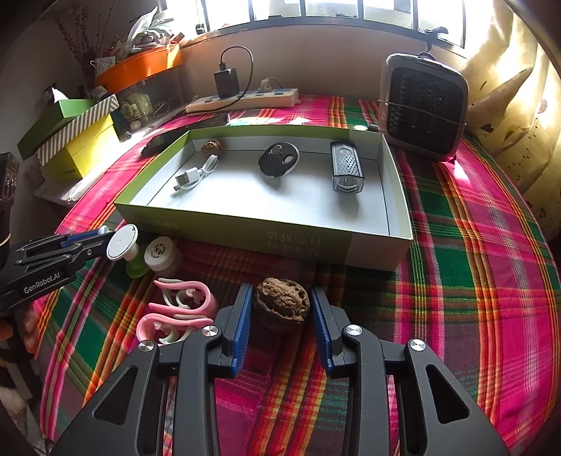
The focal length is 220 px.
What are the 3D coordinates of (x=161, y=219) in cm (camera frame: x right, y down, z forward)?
(-9.4, -1.2, 15.4)

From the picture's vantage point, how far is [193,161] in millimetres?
252

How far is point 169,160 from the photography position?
22.5cm

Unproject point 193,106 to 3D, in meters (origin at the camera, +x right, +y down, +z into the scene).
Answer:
(-0.197, -0.297, 0.407)

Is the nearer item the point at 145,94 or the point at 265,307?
the point at 265,307

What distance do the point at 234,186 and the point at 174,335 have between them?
0.149m

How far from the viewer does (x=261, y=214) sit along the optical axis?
0.179 m

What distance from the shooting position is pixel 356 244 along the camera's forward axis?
0.391 feet

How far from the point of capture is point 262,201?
190mm

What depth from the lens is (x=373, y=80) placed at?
39.0 cm

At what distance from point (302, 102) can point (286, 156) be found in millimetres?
283

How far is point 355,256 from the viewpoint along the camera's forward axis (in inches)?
5.05

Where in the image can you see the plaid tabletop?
[473,281]

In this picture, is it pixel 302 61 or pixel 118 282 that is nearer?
pixel 118 282

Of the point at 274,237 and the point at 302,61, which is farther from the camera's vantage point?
the point at 302,61

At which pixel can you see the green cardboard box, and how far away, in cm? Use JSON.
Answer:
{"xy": [267, 242], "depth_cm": 13.9}

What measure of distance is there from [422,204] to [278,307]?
0.171 m

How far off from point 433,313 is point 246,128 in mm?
256

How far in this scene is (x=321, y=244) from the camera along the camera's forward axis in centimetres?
12.7

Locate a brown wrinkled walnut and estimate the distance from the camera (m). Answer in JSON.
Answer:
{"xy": [281, 304], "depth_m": 0.102}
